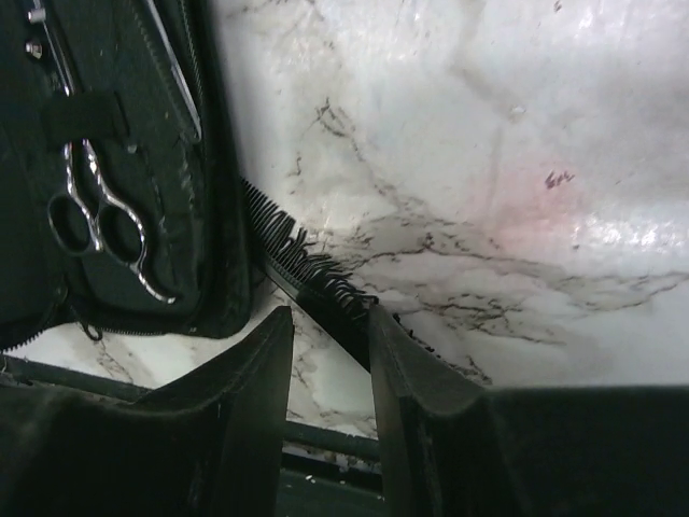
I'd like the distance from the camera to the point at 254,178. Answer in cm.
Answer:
15.0
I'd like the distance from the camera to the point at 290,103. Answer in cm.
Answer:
13.7
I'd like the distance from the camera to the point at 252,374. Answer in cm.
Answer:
8.6
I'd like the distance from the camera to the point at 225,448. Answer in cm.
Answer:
6.3
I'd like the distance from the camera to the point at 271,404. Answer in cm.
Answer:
9.8
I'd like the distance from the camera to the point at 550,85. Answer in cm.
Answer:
11.3
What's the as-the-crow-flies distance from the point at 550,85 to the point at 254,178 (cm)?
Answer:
9.7
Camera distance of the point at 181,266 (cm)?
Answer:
15.4
